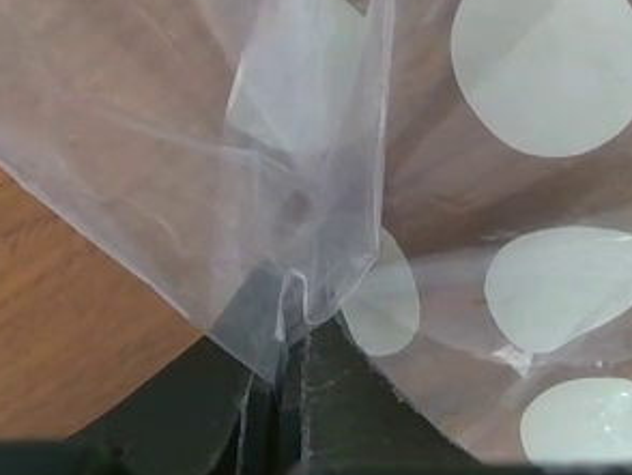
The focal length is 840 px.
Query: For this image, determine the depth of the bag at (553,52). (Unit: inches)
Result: Somewhere near 5.1 in.
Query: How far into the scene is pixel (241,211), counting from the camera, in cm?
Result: 16.5 cm from the camera.
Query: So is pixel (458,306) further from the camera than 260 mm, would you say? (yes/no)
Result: no
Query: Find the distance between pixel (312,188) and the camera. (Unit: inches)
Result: About 6.1 in.
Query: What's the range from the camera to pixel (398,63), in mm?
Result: Around 137 mm.
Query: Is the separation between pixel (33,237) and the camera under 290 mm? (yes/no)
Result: yes
